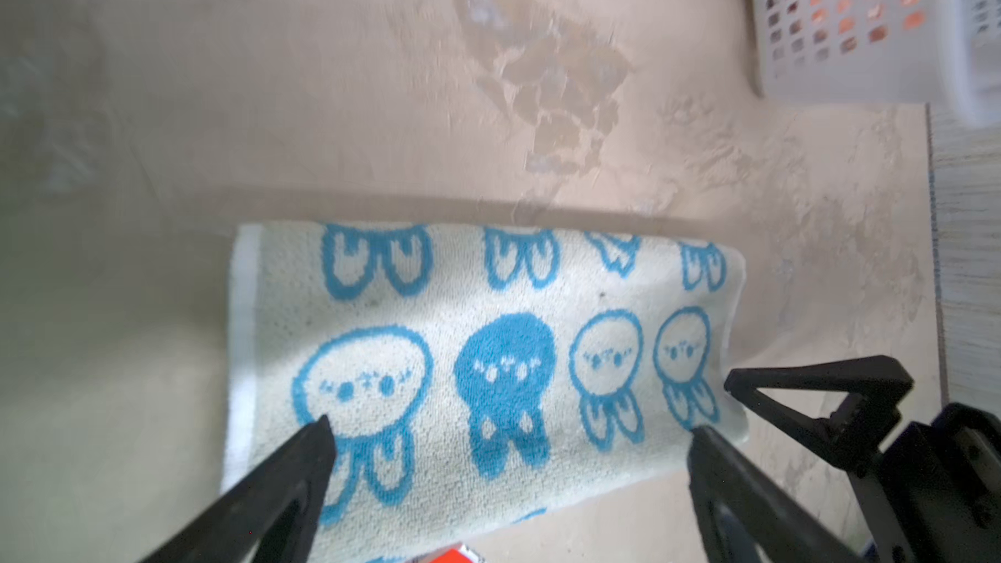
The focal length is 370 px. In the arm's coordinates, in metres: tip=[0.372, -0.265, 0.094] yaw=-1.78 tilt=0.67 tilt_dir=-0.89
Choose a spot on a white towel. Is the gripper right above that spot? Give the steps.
White towel: at (486, 364)
Spot straight below the gripper: (434, 372)
Offset right in the image ≈ 0.024 m
Offset up in the image ≈ 0.000 m
Image right, in the arm's axes = (cos(yaw), sin(yaw)) = (cos(-1.78), sin(-1.78)) = (-0.208, -0.978)
Image up, in the arm's axes = (-sin(yaw), cos(yaw)) = (0.978, -0.208)
Move = offset right · image right + offset up · image up = 0.024 · (-0.208, -0.978) + 0.000 · (0.978, -0.208) = (-0.005, -0.023) m
New position = tip + move = (0.372, -0.265) + (-0.005, -0.023) = (0.367, -0.288) m
Length of the move = √((-0.005)² + (-0.023)²) = 0.024 m
Lined up (within 0.02 m)? 0.024 ≥ 0.02, so no
